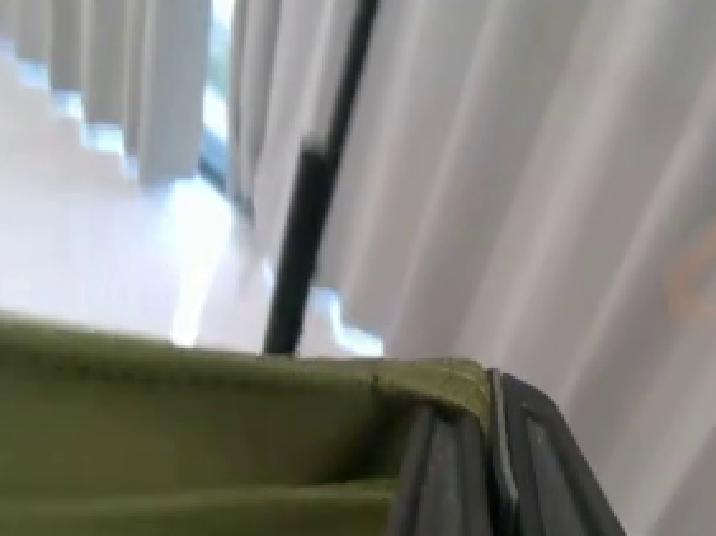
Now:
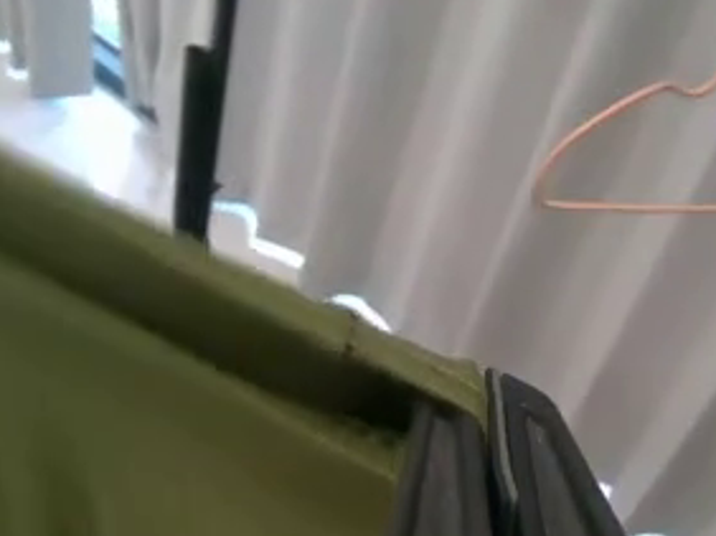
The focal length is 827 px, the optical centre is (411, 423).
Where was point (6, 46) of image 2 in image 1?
[121, 132]
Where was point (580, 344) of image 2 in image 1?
[664, 450]
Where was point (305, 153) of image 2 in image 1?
[396, 248]
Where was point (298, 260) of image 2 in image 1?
[378, 347]
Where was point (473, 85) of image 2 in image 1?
[568, 189]
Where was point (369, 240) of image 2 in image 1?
[452, 334]
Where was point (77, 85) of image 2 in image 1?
[182, 175]
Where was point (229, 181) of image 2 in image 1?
[319, 271]
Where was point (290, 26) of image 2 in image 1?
[391, 128]
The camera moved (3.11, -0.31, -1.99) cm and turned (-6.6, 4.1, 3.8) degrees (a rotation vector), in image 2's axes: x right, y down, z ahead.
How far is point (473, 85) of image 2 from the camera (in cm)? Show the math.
Same point in image 1: (568, 189)
Lens distortion: small
Without the rotation = (568, 189) rotated by (6.6, -4.1, -3.8) degrees = (493, 77)
Parallax in x = 493 - 473 = 20 px
Pixels from centre = 493 - 411 = 82 px
Depth = (focal length × move right - pixels from centre × move ahead) / parallax = (827 × 3.11 - 82 × (-1.99)) / 20 = (2571.97 - (-163.18)) / 20 = 2735.15 / 20 = 136.8 cm
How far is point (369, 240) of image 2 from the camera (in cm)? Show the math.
Same point in image 1: (452, 334)
Lens distortion: small
Without the rotation = (452, 334) rotated by (6.6, -4.1, -3.8) degrees = (384, 236)
Parallax in x = 384 - 369 = 15 px
Pixels from centre = 384 - 411 = -27 px
Depth = (focal length × move right - pixels from centre × move ahead) / parallax = (827 × 3.11 - (-27) × (-1.99)) / 15 = (2571.97 - 53.73) / 15 = 2518.24 / 15 = 167.9 cm
